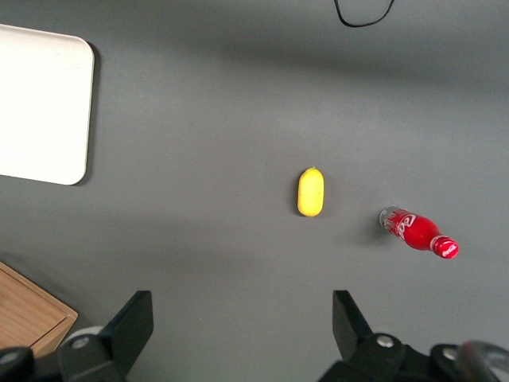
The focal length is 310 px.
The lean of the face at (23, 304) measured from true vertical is 10°.
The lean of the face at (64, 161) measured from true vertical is 90°.
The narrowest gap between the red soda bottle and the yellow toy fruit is 11.7 centimetres.
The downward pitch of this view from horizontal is 82°.
